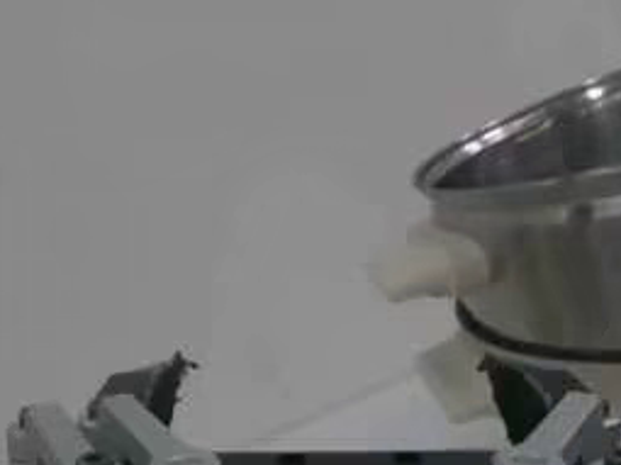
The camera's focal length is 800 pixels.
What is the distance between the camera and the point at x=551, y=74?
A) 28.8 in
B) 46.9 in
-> A) 28.8 in
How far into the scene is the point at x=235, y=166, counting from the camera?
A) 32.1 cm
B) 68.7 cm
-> B) 68.7 cm
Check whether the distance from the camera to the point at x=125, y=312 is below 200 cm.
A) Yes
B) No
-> A) Yes
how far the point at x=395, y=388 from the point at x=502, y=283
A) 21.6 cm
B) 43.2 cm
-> B) 43.2 cm
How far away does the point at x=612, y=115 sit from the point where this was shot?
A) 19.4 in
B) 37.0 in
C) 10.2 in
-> A) 19.4 in
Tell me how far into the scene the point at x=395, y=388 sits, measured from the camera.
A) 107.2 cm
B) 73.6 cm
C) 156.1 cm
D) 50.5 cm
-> B) 73.6 cm
